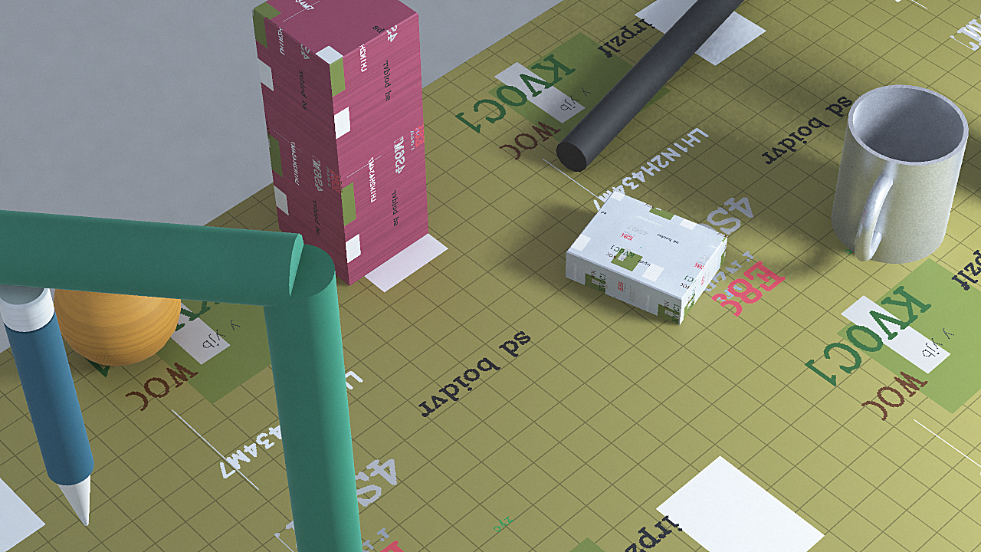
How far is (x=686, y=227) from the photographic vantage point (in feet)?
4.098

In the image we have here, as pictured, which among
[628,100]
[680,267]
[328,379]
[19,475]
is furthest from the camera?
[628,100]

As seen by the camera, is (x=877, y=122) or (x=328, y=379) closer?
(x=328, y=379)

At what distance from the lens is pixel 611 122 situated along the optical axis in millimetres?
1323

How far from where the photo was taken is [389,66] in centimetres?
115.3

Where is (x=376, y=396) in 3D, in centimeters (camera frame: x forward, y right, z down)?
(118.7, -7.0, 7.4)

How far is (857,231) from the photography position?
1203mm

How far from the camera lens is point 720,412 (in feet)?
3.858

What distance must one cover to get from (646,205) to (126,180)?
117.3cm

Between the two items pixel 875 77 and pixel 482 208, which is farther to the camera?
pixel 875 77

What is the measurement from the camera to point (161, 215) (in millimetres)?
2264

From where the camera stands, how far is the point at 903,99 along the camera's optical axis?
4.106 feet

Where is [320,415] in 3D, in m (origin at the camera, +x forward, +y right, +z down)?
(0.665, -0.059, 0.048)

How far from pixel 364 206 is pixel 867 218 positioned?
0.313 meters

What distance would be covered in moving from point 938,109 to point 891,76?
146mm

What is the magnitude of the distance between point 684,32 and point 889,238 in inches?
9.29

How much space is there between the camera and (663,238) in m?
1.243

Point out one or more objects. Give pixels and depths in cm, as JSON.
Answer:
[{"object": "mug", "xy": [895, 192], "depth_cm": 121.4}]
